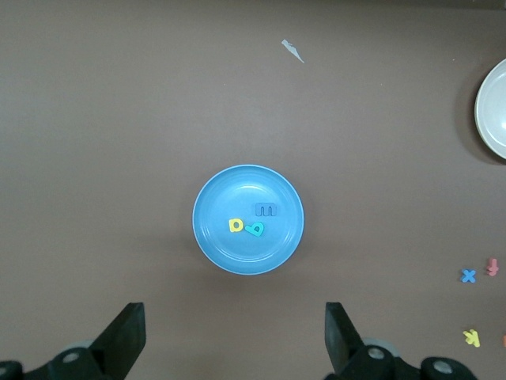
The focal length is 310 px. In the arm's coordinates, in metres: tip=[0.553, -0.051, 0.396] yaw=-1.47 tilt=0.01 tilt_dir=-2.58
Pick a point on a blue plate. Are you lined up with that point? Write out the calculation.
Blue plate: pixel (248, 211)
Going straight down, the gripper lands at: (248, 206)
Gap right in the image ~ -0.001 m
Gap up in the image ~ -0.011 m
Image right, in the arm's axes = (cos(yaw), sin(yaw)) = (cos(-1.47), sin(-1.47)) = (0.101, -0.995)
Image up, in the arm's axes = (-sin(yaw), cos(yaw)) = (0.995, 0.101)
Move = gap right * image right + gap up * image up = -0.001 * (0.101, -0.995) + (-0.011) * (0.995, 0.101) = (-0.011, 0.000) m
New position = tip + move = (0.553, -0.051) + (-0.011, 0.000) = (0.542, -0.051) m
Length of the move = sqrt((-0.011)**2 + 0.000**2) = 0.011 m
Lined up (within 0.02 m)? 0.011 < 0.02, so yes
